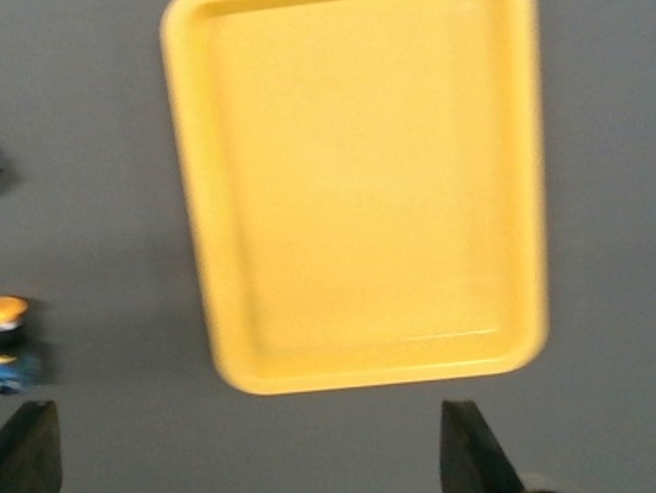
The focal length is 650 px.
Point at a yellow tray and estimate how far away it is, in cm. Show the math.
Position in the image: (355, 100)
Edges: (188, 193), (539, 154)
Size in pixels = sqrt((539 - 188)^2 + (193 - 154)^2) = 353 px
Physical size: about 26.9 cm
Distance = focal length * physical size / size in pixels = 650 * 26.9 / 353 = 49.5 cm
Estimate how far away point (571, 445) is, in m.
0.58
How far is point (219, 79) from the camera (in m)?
0.51
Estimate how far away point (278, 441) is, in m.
0.59
